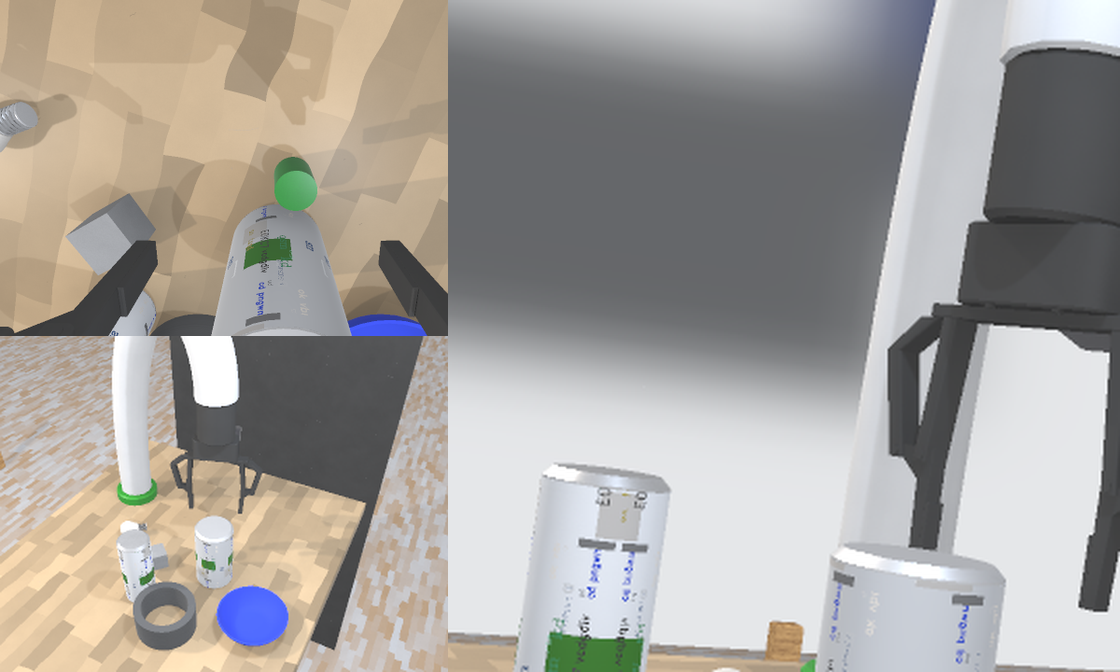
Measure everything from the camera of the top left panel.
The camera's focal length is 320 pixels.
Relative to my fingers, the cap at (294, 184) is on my right.
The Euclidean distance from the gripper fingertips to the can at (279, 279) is 3.4 cm.
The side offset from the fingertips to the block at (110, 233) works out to 9.9 cm left.
